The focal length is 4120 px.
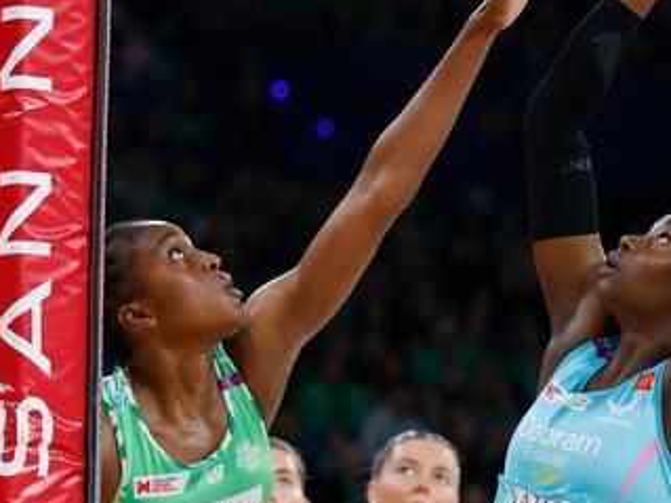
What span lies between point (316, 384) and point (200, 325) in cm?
1618

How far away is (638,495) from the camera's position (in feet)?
28.6

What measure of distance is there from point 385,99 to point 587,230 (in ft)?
64.5

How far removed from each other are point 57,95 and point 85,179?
0.51ft

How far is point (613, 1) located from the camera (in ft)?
33.8

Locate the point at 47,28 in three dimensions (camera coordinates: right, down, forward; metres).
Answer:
(-0.50, -0.38, 7.12)

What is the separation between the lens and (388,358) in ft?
84.3

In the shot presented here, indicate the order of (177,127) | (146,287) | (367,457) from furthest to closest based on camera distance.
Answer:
(177,127) > (367,457) > (146,287)

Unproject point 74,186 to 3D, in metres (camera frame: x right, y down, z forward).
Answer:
(-0.45, -0.11, 7.13)

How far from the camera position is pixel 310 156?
93.9 ft

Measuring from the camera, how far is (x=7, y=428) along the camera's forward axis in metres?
6.99

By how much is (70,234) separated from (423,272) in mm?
20846

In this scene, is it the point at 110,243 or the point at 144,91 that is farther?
the point at 144,91

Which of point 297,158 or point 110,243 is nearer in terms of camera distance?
point 110,243

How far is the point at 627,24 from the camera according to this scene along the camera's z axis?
10218mm

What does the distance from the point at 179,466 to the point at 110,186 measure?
1677cm

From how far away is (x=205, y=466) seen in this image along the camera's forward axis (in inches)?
343

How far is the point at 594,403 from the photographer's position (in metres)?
9.09

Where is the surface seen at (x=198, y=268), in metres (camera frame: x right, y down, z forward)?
(-0.30, 0.04, 9.00)

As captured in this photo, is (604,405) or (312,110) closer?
(604,405)

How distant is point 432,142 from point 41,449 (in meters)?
2.60

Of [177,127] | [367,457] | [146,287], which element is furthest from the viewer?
[177,127]

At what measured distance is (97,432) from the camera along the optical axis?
7.12m
